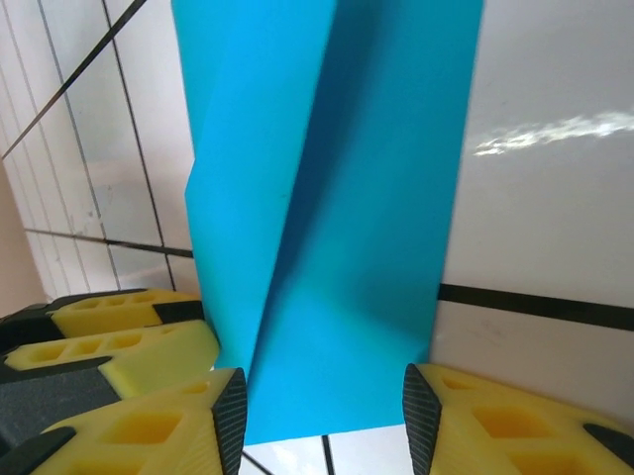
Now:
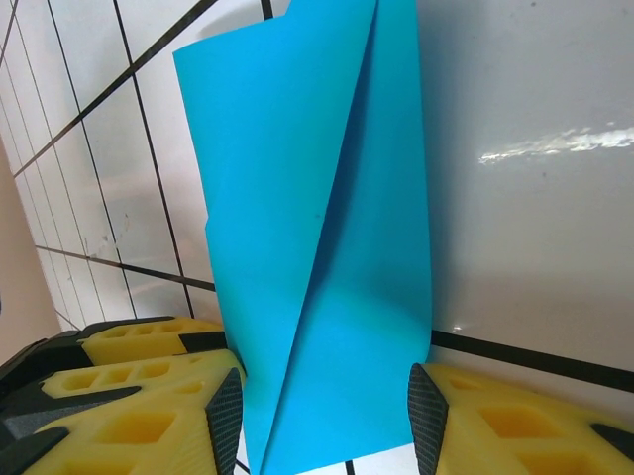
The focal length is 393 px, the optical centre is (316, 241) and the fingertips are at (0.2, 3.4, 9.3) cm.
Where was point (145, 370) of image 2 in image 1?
[115, 341]
